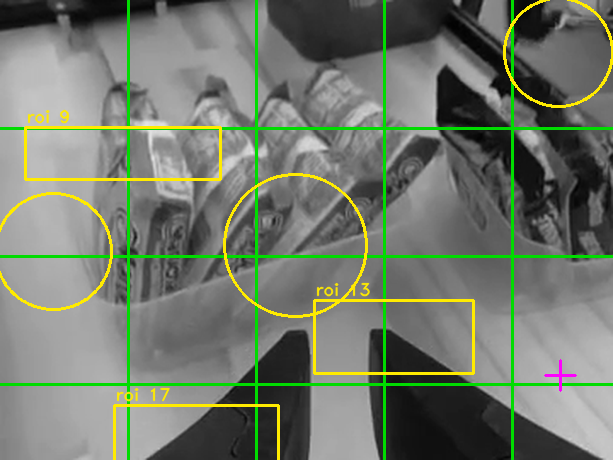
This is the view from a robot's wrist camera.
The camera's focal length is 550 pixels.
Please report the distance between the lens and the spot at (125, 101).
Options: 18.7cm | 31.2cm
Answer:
31.2cm
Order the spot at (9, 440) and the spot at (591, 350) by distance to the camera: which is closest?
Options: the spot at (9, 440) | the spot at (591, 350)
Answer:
the spot at (9, 440)
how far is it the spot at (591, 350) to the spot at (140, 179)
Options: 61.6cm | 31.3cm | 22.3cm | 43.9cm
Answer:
31.3cm
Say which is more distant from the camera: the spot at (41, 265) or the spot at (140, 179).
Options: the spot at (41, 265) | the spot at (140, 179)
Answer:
the spot at (41, 265)
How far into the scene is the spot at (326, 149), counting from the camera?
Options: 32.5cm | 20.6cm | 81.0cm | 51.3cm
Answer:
32.5cm
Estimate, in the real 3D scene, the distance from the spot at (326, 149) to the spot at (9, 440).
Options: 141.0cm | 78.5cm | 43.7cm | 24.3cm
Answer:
24.3cm
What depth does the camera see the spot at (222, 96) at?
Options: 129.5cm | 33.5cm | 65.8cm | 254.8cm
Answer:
33.5cm
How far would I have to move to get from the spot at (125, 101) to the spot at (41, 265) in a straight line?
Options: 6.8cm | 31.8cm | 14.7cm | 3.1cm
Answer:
14.7cm
